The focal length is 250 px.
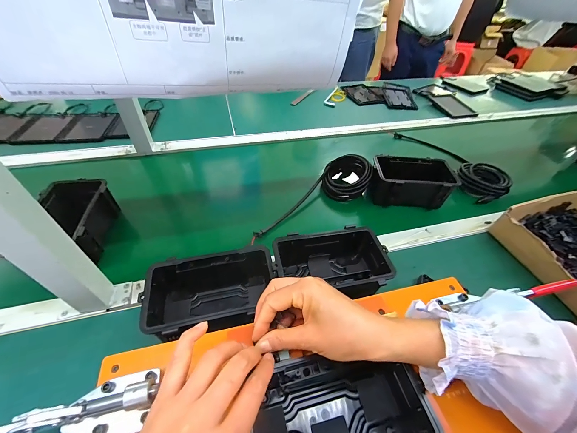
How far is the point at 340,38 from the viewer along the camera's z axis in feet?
0.74

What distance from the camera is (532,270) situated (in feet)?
1.52

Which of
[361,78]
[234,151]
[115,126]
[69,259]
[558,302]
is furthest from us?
[361,78]

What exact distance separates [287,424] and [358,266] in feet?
0.87

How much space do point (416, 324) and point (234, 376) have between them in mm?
168

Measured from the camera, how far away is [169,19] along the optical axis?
7.58 inches

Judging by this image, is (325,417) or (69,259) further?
(69,259)

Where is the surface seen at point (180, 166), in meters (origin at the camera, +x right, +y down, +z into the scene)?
(-0.633, -0.290, 1.459)

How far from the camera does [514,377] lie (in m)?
0.21

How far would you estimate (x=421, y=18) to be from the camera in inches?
49.24

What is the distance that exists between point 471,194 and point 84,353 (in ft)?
2.72

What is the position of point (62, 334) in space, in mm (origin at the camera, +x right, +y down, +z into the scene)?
(-319, 167, 352)

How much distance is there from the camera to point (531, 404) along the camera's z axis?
0.21 metres

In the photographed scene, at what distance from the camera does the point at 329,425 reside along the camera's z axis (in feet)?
0.93

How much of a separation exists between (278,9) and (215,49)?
61 millimetres

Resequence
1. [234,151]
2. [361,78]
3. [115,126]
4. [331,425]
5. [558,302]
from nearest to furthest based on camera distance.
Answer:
[331,425] → [558,302] → [115,126] → [234,151] → [361,78]

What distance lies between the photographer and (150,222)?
0.79 meters

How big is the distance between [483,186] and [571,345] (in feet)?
1.62

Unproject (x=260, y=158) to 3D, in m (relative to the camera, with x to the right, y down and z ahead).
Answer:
(-0.184, -0.385, 1.641)

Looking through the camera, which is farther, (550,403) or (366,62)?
(366,62)

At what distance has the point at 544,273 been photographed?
445 mm

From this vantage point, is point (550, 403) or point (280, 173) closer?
point (550, 403)

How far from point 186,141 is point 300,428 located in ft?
2.29
